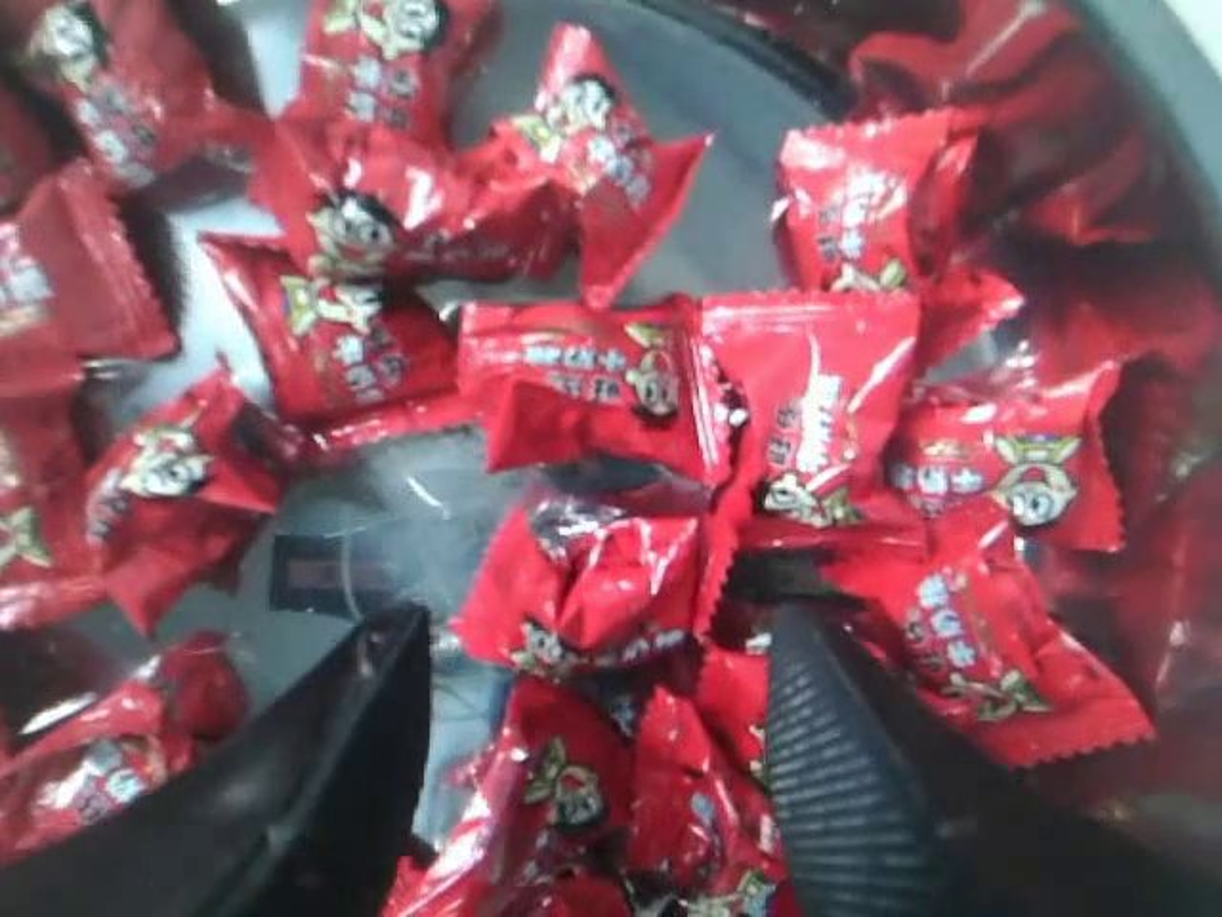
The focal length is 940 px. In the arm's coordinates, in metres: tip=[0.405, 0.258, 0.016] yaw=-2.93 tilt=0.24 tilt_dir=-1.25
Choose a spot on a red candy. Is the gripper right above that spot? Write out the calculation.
Red candy: at (569, 383)
Spot straight below the gripper: (605, 634)
Error right in the picture ~ -0.005 m
Error up in the picture ~ 0.036 m
Picture right, in the arm's axes = (cos(yaw), sin(yaw)) = (cos(-2.93), sin(-2.93)) = (-0.978, -0.210)
Picture up, in the arm's axes = (-sin(yaw), cos(yaw)) = (0.210, -0.978)
Move = error right * picture right + error up * picture up = -0.005 * (-0.978, -0.210) + 0.036 * (0.210, -0.978) = (0.012, -0.034) m
Target = tip + move = (0.405, 0.258) + (0.012, -0.034) = (0.417, 0.224) m
Length of the move = sqrt(0.012**2 + (-0.034)**2) = 0.036 m
Lined up (within 0.02 m)? 0.036 >= 0.02, so no
